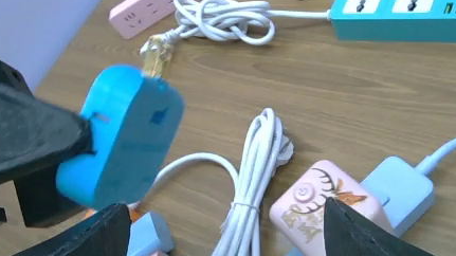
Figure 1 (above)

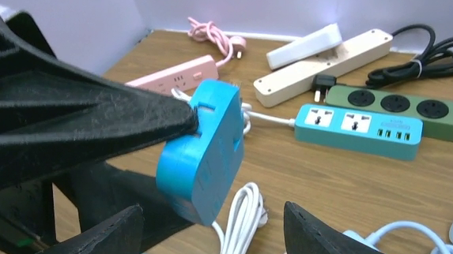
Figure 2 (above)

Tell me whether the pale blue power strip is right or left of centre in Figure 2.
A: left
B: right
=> B
